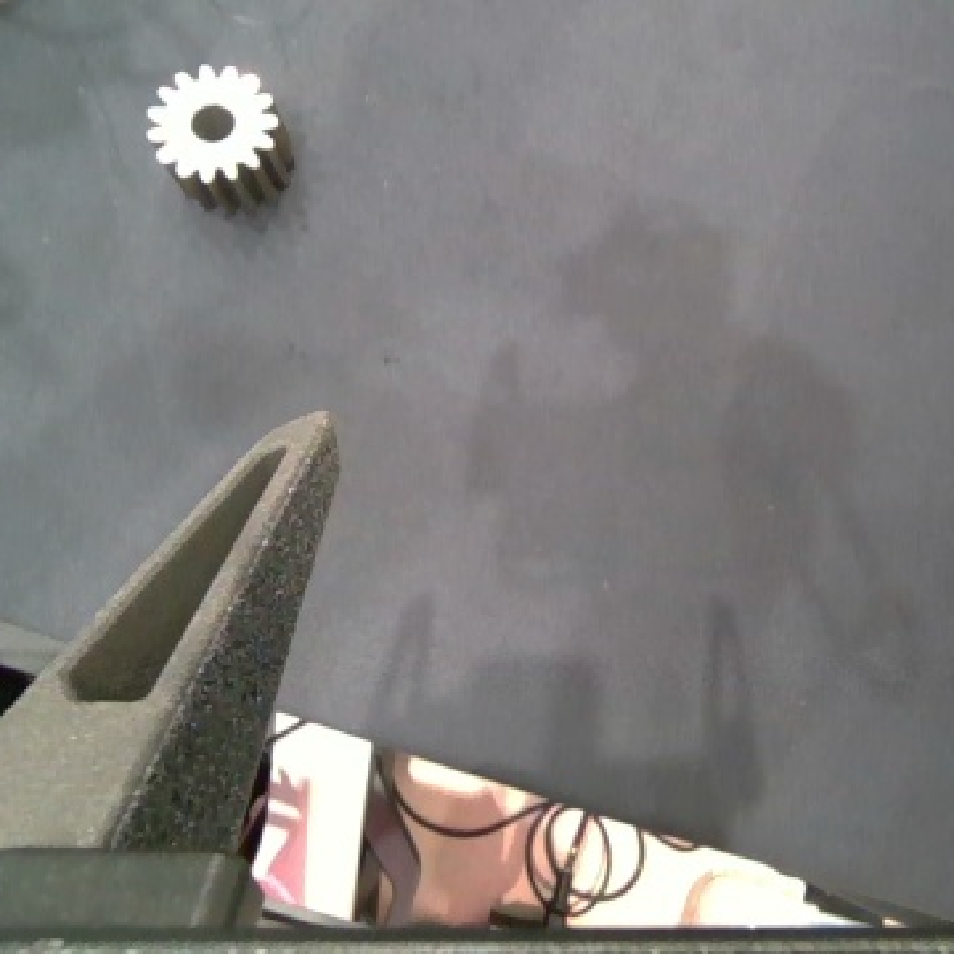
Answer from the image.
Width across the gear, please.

1.6 inches.

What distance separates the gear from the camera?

11.5 inches.

